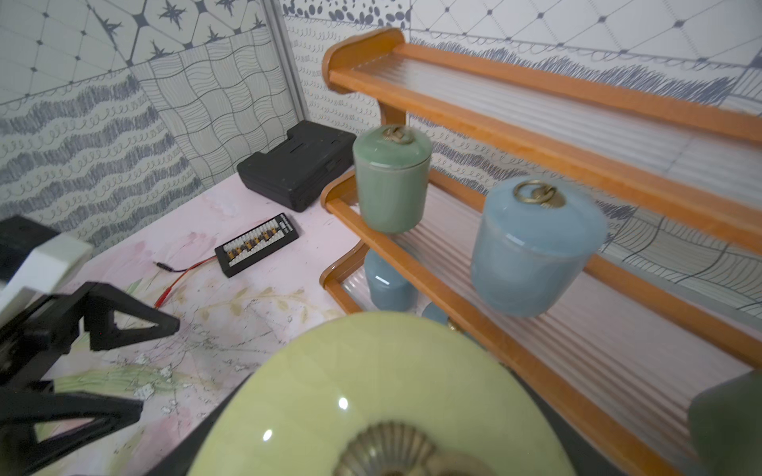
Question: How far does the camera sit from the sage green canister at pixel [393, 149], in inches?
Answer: About 9.8 in from the camera.

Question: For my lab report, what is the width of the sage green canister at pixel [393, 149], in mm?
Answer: Maybe 73 mm.

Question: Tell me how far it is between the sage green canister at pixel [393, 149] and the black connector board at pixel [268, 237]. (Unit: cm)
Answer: Around 35.4 cm.

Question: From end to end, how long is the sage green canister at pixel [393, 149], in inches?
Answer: close to 4.1 in

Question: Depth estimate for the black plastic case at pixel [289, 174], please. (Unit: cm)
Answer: I'd estimate 55.8 cm.

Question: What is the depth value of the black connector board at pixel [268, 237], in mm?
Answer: Looks like 512 mm.

